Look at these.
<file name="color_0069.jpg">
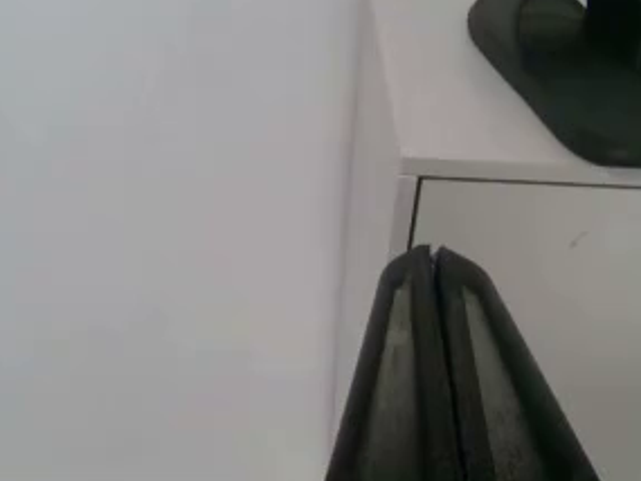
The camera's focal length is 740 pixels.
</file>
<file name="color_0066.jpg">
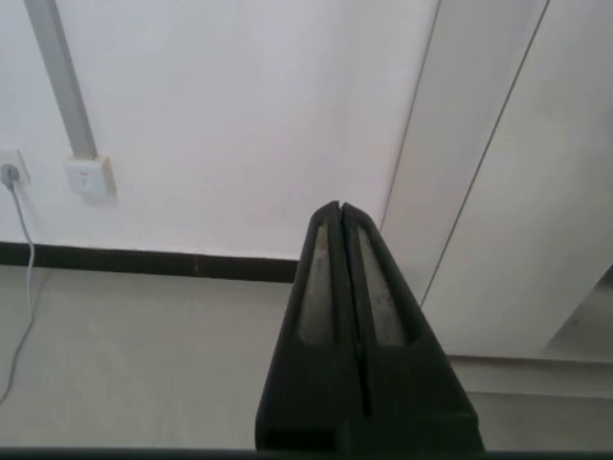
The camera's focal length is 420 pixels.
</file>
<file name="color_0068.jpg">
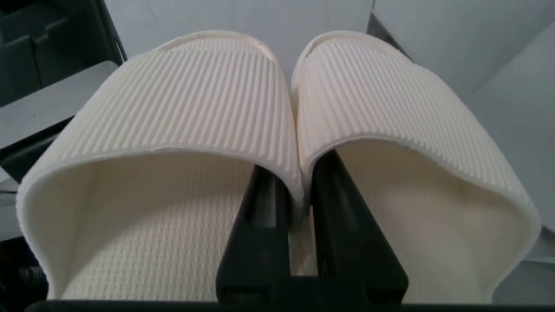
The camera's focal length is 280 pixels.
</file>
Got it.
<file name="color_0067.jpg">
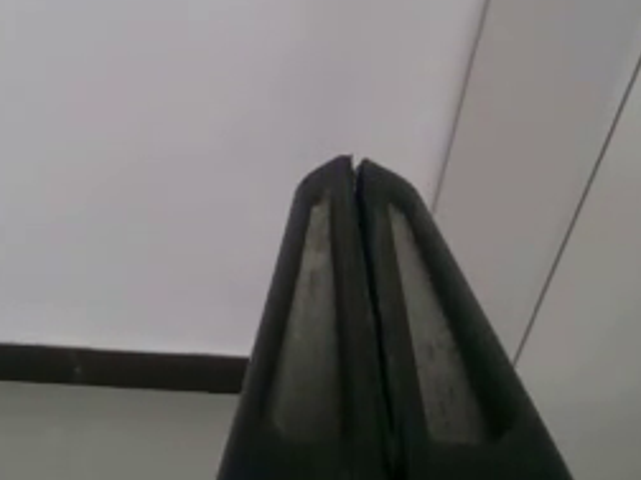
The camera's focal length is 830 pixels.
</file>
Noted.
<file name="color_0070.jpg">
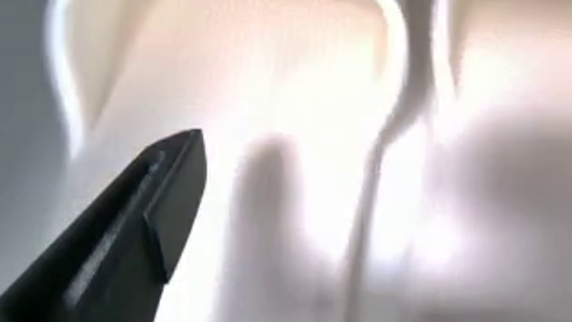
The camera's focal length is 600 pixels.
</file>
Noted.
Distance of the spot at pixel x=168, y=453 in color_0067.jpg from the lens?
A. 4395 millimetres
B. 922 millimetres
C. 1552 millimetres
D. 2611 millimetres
B. 922 millimetres
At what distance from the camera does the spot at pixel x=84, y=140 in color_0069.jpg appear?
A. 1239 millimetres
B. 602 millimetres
B. 602 millimetres
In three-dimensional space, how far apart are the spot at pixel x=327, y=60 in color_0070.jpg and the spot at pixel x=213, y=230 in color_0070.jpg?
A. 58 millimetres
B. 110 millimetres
A. 58 millimetres
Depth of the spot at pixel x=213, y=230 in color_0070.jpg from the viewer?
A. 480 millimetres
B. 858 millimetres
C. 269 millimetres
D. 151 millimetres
D. 151 millimetres
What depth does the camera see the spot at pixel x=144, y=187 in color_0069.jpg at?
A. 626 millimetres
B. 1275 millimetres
A. 626 millimetres
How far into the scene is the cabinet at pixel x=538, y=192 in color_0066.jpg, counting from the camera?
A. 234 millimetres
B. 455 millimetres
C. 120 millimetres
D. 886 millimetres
B. 455 millimetres
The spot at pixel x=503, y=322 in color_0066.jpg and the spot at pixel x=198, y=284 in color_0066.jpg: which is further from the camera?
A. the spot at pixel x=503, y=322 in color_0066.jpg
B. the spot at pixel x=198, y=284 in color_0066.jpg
B. the spot at pixel x=198, y=284 in color_0066.jpg
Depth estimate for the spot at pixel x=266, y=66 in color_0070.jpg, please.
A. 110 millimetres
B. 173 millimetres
B. 173 millimetres
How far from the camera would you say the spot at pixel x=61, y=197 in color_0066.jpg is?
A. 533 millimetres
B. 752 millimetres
B. 752 millimetres
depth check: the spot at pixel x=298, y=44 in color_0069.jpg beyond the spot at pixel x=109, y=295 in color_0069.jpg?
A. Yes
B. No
B. No
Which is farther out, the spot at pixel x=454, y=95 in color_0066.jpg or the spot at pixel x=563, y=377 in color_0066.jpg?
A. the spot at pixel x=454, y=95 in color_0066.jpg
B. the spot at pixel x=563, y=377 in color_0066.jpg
B. the spot at pixel x=563, y=377 in color_0066.jpg
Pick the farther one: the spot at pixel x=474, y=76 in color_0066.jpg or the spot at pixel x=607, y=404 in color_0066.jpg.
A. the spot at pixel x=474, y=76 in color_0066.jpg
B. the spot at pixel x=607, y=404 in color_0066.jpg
B. the spot at pixel x=607, y=404 in color_0066.jpg
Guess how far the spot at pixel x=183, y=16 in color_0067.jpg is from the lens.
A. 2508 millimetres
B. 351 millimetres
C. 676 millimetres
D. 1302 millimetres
C. 676 millimetres
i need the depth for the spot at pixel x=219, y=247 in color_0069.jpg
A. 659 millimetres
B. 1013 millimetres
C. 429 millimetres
A. 659 millimetres
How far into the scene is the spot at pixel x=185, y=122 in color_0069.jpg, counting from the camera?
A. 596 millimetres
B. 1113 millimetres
A. 596 millimetres
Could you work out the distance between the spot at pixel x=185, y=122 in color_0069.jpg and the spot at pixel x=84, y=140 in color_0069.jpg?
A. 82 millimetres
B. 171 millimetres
A. 82 millimetres
